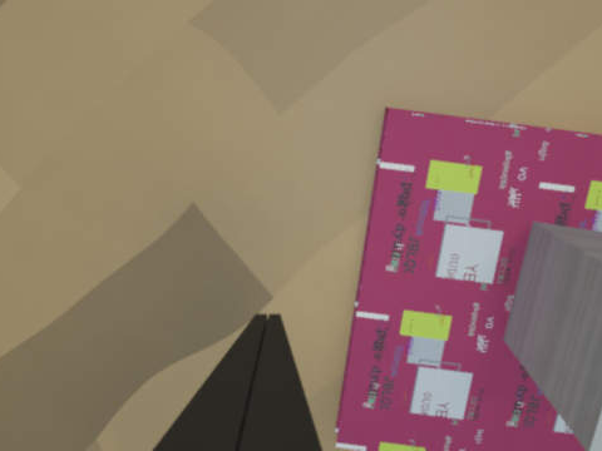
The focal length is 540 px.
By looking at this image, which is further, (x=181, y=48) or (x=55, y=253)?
(x=55, y=253)

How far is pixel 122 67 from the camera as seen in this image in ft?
0.710

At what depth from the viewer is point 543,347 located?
0.188m

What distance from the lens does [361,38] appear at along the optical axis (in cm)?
21.1

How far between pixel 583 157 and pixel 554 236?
0.037 m

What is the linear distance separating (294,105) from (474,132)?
7.1 cm

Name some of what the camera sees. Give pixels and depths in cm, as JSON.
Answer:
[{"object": "book", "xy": [470, 268], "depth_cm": 21.8}]

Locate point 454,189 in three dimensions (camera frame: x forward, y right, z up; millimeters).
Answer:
(211, 60, 14)

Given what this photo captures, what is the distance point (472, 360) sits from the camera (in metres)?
0.227

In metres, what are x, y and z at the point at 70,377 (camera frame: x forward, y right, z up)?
(0.249, -0.105, -0.070)

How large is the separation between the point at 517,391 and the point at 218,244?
14.1cm

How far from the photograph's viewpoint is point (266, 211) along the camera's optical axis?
0.228 m

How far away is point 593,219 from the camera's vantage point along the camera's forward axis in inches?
8.33

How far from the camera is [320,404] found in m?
0.248

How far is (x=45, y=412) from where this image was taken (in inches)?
10.00

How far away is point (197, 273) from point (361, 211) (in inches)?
2.97

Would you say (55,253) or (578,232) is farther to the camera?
(55,253)
